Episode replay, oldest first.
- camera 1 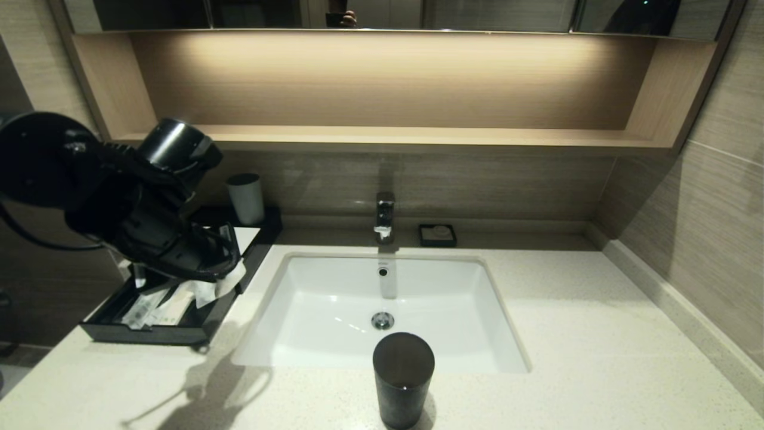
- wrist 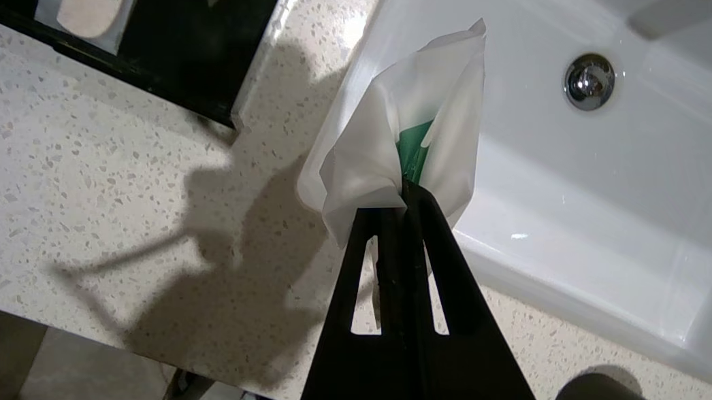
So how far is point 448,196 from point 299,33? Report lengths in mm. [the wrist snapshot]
173
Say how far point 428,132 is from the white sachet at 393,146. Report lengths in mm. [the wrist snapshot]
14
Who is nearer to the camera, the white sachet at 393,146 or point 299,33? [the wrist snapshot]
white sachet at 393,146
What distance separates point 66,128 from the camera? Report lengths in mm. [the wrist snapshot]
252
